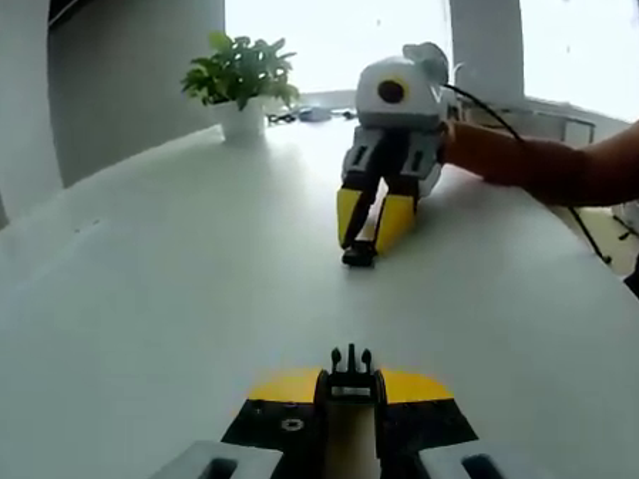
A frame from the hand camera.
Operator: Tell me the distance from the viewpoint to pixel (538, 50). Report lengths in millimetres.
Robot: 1569
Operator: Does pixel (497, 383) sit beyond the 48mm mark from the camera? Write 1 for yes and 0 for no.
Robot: 1
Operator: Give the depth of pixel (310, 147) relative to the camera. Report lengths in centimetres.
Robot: 64.6
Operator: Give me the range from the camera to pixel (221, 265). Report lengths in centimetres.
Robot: 24.0
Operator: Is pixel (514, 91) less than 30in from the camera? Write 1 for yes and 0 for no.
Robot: 0
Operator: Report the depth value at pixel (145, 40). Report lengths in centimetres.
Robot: 191.1
